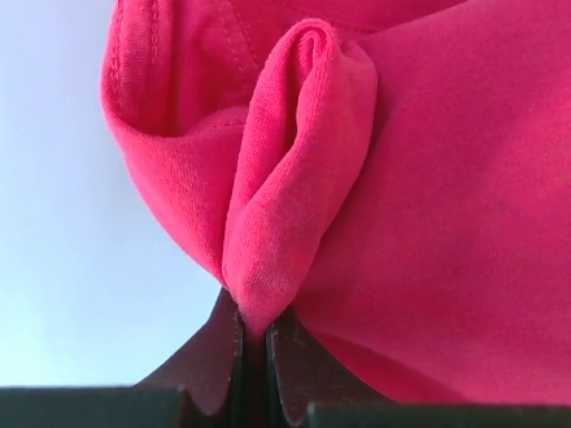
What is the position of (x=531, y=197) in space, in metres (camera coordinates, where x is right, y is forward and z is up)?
(0.064, 0.135, 0.004)

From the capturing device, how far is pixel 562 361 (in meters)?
0.130

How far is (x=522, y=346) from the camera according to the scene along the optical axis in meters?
0.132

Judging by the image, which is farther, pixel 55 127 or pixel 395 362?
pixel 55 127

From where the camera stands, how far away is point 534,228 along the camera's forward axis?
13.4cm

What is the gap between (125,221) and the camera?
1.068 feet

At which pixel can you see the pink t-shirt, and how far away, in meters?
(487, 196), 0.138 meters

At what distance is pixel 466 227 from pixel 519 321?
0.028 metres

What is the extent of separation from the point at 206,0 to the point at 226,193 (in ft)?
0.167

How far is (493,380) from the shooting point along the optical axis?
0.133m

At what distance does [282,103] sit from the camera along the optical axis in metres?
0.114

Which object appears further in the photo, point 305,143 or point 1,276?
point 1,276

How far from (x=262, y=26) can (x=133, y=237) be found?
235 mm

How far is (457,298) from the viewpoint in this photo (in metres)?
0.137

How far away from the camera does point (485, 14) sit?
140 millimetres

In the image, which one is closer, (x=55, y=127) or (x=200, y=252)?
(x=200, y=252)

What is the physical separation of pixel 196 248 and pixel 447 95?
0.260 ft

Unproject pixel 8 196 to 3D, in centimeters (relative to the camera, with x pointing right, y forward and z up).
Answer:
(-14.9, 26.4, 0.9)
